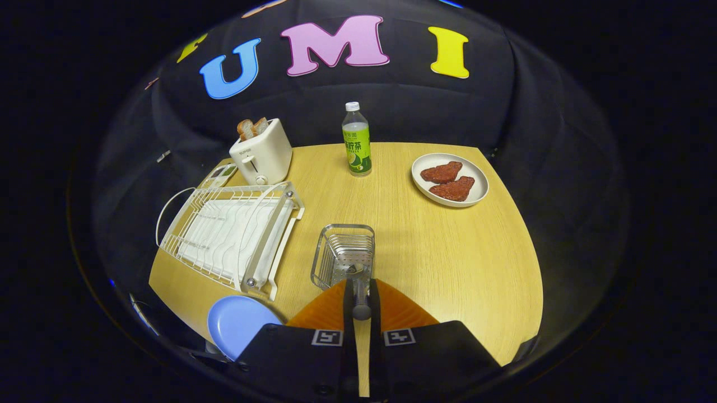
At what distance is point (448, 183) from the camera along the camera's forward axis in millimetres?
408

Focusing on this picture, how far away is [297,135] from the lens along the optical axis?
0.666 metres

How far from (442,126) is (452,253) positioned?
597 mm

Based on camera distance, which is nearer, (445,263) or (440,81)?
(445,263)

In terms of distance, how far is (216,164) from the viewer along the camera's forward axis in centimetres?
76.3

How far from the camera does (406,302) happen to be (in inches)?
3.86

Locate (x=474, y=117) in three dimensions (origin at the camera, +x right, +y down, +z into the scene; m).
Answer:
(0.460, -0.438, 0.569)

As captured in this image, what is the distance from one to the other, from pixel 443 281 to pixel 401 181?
29.3cm

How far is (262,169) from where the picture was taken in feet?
1.420

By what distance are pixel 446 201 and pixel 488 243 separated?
13.8cm

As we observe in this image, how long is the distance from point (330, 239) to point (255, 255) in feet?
0.425

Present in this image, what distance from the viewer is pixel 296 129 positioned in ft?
2.098

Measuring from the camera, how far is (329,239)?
27.3 centimetres

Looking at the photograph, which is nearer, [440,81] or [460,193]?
[460,193]

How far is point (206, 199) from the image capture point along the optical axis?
1.538 feet

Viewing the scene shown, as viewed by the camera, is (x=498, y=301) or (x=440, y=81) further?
(x=440, y=81)

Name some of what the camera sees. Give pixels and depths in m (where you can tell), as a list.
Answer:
- table (447,252): 0.303 m
- wire basket (342,254)
- white dish (479,193): 0.379 m
- bottle (357,140): 0.394 m
- rack (229,235): 0.363 m
- toaster (262,153): 0.399 m

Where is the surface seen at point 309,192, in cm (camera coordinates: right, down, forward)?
(-14.2, -5.0, 46.5)
